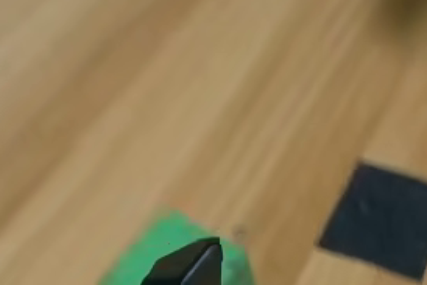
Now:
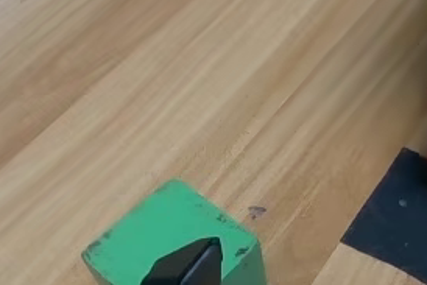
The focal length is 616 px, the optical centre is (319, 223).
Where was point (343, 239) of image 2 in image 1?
[317, 243]
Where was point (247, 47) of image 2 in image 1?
[211, 89]
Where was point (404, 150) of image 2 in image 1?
[360, 161]
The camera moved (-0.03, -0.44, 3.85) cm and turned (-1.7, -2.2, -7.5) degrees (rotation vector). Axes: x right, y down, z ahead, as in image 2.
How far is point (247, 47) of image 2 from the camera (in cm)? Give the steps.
In image 1: (211, 89)
Lens distortion: small
Corrected for the turn = (211, 89) rotated by (1.7, 2.2, 7.5) degrees = (254, 59)
Shift in y = 59 − 47 = 12 px
Pixels from centre = 59 − 223 = -164 px
Depth = (focal length × move down − pixels from centre × move ahead) ÷ shift = (616 × (-0.44) − (-164) × 3.85) ÷ 12 = (-271.04 − (-631.4)) ÷ 12 = 360.36 ÷ 12 = 30.0 cm
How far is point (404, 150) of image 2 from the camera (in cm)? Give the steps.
In image 1: (360, 161)
Lens distortion: small
Corrected for the turn = (360, 161) rotated by (1.7, 2.2, 7.5) degrees = (393, 150)
Shift in x = 393 − 404 = -11 px
Pixels from centre = 393 − 319 = 74 px
Depth = (focal length × move right − pixels from centre × move ahead) ÷ shift = (616 × (-0.03) − 74 × 3.85) ÷ (-11) = (-18.48 − 284.9) ÷ (-11) = -303.38 ÷ (-11) = 27.6 cm
